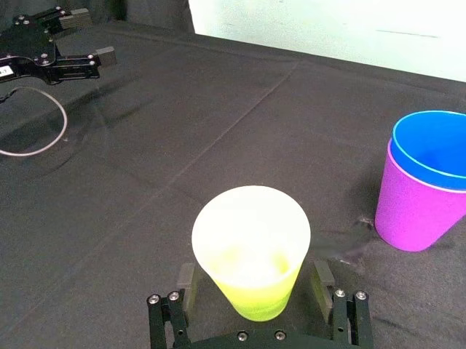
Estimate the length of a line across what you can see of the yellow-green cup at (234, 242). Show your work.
True size: about 6.0 cm
Opposite edges: (193, 227), (299, 268)
Apparent size = sqrt((299 - 193)^2 + (268 - 227)^2) = 114 px
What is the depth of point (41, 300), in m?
0.228
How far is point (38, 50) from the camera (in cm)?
29.0
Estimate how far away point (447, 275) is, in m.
0.205
